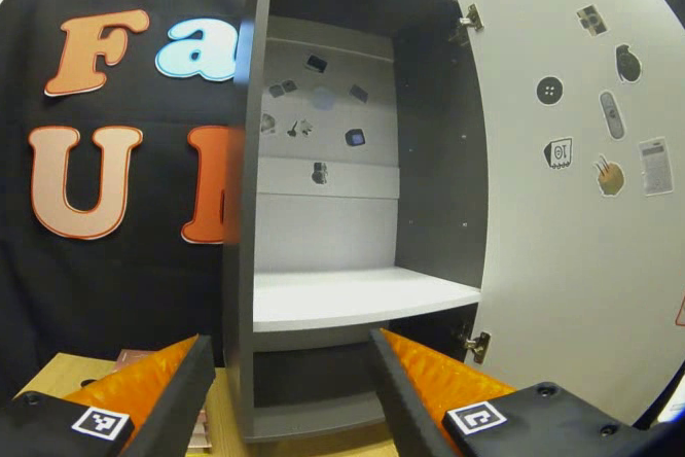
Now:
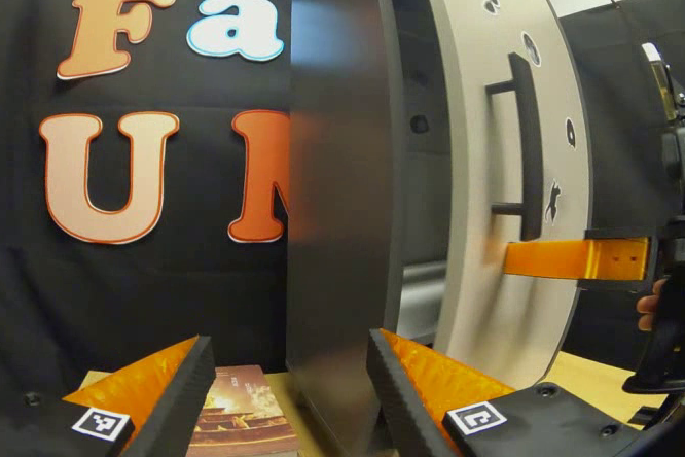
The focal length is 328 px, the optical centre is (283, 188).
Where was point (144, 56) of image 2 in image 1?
[118, 76]
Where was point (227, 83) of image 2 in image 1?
[187, 102]
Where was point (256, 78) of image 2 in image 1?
[212, 97]
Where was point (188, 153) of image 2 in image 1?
[150, 163]
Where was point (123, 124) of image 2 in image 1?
[97, 136]
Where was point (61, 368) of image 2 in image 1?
[36, 349]
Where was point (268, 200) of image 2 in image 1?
[217, 206]
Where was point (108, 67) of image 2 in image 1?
[87, 86]
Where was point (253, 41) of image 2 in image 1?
[212, 63]
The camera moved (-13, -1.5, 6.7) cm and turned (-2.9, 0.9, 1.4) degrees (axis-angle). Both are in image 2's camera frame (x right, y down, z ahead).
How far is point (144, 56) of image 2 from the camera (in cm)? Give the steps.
Match in image 1: (118, 76)
Lens distortion: too large to triangulate
Depth ~ 61.4 cm
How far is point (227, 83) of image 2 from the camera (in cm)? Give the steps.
Match in image 1: (187, 102)
Lens distortion: too large to triangulate
Depth ~ 65.0 cm
